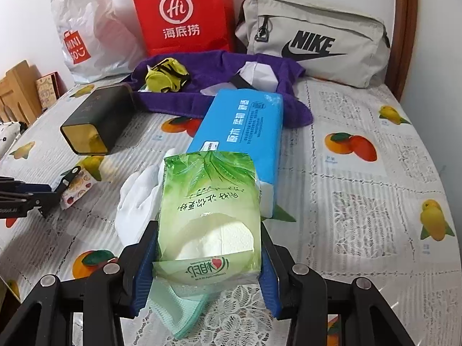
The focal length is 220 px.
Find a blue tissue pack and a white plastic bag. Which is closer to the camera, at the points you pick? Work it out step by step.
Blue tissue pack: at (245, 127), depth ≈ 22.0 cm
White plastic bag: at (87, 34), depth ≈ 41.9 cm
Depths: 22.0 < 41.9
Closer: blue tissue pack
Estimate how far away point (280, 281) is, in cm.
6.9
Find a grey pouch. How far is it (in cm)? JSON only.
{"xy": [313, 41], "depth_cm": 36.2}
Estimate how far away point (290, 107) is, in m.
0.290
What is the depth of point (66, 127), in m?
0.287
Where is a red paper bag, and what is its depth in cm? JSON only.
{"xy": [184, 5], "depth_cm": 41.2}
